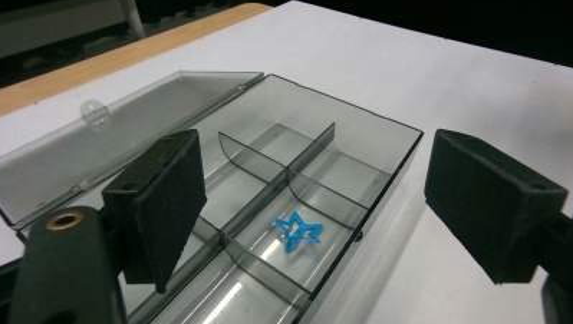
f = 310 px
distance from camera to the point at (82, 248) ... 2.4 inches.
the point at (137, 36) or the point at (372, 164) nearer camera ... The point at (372, 164).
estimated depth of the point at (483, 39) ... 23.5 inches.
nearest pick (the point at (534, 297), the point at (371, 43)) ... The point at (534, 297).
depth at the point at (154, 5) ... 86.3 inches.
